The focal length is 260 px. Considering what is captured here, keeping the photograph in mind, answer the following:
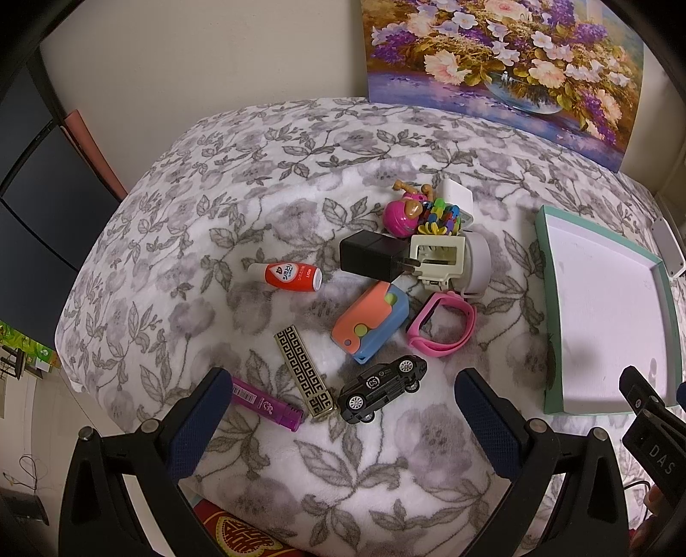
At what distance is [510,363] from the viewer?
0.635ft

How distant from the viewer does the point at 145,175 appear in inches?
17.78

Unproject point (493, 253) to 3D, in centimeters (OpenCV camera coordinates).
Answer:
(16.0, -4.4, 24.3)

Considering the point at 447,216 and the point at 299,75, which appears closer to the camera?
the point at 447,216

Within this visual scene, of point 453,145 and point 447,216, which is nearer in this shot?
point 447,216

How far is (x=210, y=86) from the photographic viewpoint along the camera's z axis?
0.487 meters

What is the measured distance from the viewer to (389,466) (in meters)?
0.171

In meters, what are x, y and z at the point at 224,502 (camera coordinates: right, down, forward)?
(-0.106, 0.188, 0.166)

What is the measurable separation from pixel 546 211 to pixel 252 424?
0.386 meters

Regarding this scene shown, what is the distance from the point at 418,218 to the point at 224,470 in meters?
0.303

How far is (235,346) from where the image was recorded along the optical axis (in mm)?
234

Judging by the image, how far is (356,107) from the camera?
1.380 ft

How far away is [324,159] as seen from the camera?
345 mm

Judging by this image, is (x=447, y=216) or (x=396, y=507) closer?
(x=396, y=507)

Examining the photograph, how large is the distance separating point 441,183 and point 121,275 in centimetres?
47.3

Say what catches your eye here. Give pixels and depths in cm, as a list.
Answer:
- orange-blue case [371,327]: 20.7 cm
- pink toy [403,214]: 23.7 cm
- purple lighter [266,405]: 19.7 cm
- gold patterned lighter [304,370]: 20.3 cm
- black charger [373,255]: 21.3 cm
- black toy car [381,387]: 17.4 cm

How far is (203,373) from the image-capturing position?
0.225m

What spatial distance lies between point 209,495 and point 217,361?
0.448ft
